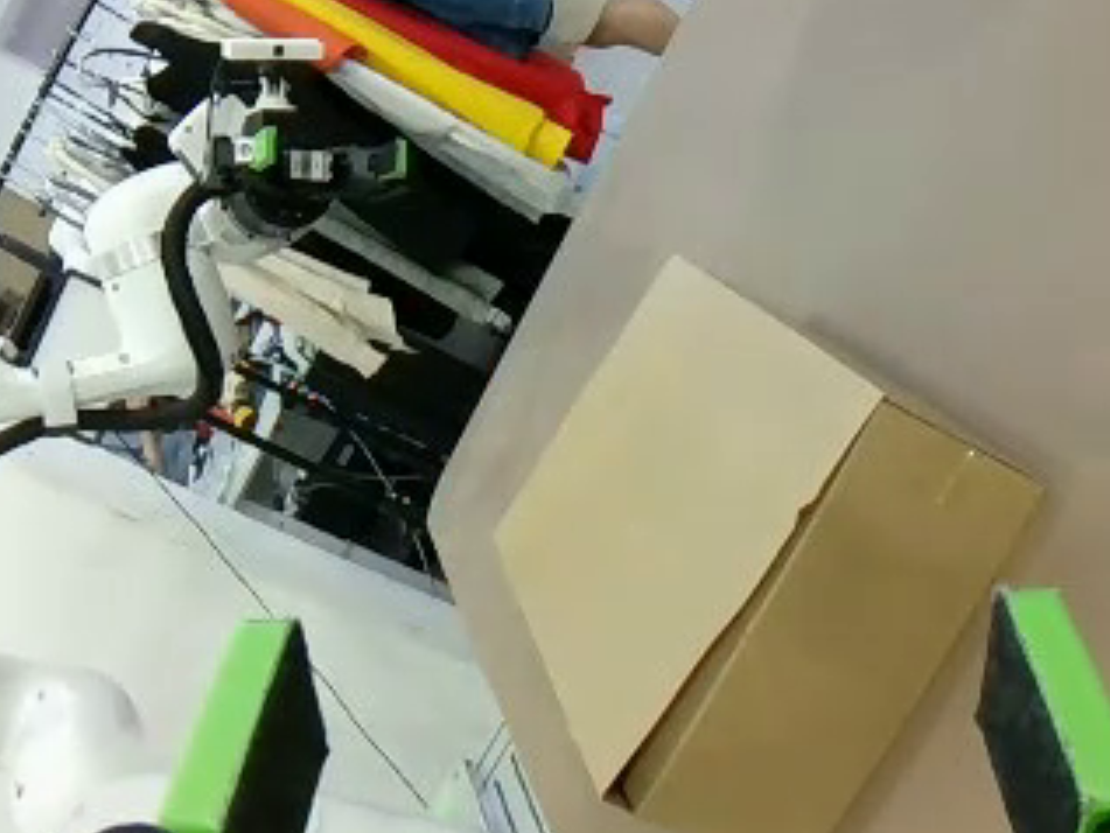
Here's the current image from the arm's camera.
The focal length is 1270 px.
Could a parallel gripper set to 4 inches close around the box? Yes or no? no
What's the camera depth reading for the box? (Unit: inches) roughly 17.1 inches
